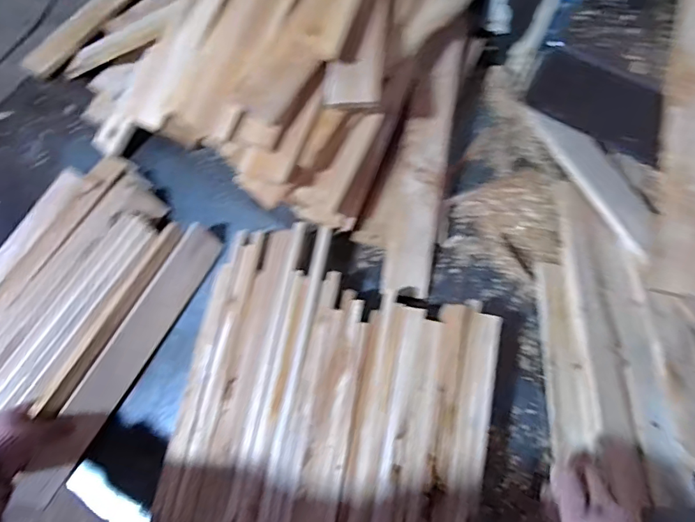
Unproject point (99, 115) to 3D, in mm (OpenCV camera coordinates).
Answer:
(-465, -272, 874)

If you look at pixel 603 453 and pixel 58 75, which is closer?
pixel 603 453

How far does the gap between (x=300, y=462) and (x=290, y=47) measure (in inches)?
22.04

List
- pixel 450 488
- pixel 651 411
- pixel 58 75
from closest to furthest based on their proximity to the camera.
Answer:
pixel 450 488 < pixel 651 411 < pixel 58 75

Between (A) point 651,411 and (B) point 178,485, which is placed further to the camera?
(A) point 651,411

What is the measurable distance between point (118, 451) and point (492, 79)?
91.4 centimetres

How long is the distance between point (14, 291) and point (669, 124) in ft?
3.06

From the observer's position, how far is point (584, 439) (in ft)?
2.15

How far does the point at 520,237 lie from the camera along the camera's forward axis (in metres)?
0.79

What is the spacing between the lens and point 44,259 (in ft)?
2.46

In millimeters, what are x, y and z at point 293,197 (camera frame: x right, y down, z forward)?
(-79, -92, 691)

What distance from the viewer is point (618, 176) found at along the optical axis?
793mm

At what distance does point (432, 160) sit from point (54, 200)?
651mm

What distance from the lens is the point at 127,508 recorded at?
2.248 ft

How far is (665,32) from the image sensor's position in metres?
0.61

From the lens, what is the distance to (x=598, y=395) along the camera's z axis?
2.193ft

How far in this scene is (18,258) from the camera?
2.532 feet

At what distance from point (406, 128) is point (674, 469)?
630mm

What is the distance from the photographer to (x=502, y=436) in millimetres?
688

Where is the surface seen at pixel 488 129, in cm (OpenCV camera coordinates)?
(25.4, -23.7, 86.7)

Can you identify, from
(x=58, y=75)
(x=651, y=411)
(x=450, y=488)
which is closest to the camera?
(x=450, y=488)

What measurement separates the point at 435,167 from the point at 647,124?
0.931 ft

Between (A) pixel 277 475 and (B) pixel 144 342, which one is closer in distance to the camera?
(A) pixel 277 475
